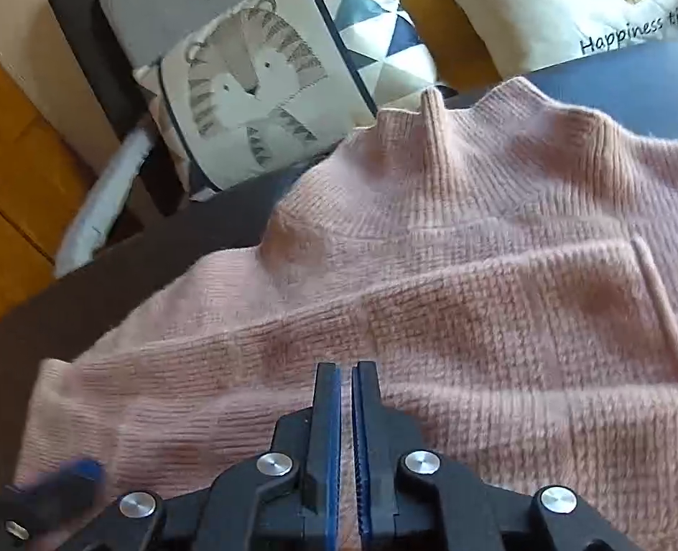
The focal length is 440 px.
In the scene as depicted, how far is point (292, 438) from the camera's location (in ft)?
0.280

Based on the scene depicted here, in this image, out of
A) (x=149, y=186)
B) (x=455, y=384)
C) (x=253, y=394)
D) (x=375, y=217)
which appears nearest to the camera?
(x=455, y=384)

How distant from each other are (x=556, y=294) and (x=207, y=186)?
69.8 centimetres

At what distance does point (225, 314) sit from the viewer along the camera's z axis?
210 millimetres

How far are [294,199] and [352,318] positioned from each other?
3.96 inches

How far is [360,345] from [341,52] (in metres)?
0.556

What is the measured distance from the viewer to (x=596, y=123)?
15.9cm

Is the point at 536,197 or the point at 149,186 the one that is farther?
the point at 149,186

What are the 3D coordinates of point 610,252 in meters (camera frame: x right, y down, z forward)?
(0.086, -0.007, 0.121)

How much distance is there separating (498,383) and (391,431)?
0.047 meters

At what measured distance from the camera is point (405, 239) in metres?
0.184

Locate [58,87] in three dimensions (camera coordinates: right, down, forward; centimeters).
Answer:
(-80.1, -52.8, 98.5)

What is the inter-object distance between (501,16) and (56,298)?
670mm

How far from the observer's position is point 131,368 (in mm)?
200

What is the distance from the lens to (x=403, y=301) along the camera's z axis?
0.477 feet

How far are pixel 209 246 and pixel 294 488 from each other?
0.853ft

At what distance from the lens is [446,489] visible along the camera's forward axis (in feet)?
0.215

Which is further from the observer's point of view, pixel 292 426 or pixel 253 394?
pixel 253 394

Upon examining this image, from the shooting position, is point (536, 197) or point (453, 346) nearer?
point (453, 346)

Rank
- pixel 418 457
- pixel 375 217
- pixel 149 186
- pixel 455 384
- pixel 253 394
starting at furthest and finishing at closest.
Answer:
pixel 149 186, pixel 375 217, pixel 253 394, pixel 455 384, pixel 418 457

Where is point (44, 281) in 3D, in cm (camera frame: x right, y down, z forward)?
(-77.7, 2.4, 97.5)

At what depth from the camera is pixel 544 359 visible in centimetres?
11.7

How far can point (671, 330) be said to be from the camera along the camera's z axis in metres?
0.100
